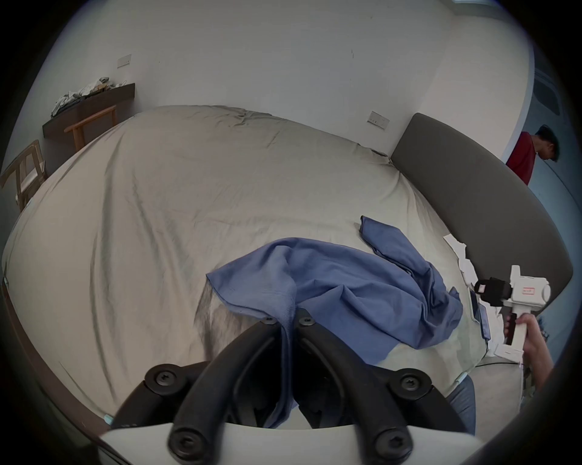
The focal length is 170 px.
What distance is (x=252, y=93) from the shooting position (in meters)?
0.914

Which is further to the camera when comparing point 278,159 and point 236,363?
point 278,159

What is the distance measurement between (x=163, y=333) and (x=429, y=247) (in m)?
0.728

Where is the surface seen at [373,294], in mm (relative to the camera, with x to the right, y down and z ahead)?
(126, 93, 234)

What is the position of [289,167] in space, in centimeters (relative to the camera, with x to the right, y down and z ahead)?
(-0.7, -21.3, 53.1)

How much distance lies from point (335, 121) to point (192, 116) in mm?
965

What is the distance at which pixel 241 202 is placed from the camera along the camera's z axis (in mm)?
359

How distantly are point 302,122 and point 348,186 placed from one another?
0.837 meters

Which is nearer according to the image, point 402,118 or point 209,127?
point 209,127

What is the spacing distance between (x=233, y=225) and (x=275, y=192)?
0.153m

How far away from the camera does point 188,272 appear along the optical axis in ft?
0.745

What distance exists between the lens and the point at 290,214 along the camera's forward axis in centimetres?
37.7

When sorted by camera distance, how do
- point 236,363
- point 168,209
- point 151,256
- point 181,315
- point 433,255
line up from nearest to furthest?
point 236,363 < point 181,315 < point 151,256 < point 168,209 < point 433,255

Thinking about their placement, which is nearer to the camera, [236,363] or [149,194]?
[236,363]

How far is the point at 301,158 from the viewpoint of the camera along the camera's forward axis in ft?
2.001

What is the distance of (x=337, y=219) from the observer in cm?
41.9

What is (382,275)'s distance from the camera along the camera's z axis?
27.4 cm

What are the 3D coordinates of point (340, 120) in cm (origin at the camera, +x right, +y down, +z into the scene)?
(36.2, -83.3, 106.9)

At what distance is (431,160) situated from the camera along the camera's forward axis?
2.615ft

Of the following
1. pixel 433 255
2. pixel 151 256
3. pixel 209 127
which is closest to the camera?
pixel 151 256

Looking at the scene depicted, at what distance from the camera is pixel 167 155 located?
0.411m

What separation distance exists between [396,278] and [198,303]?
32.4 centimetres

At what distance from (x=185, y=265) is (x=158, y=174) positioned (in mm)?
292
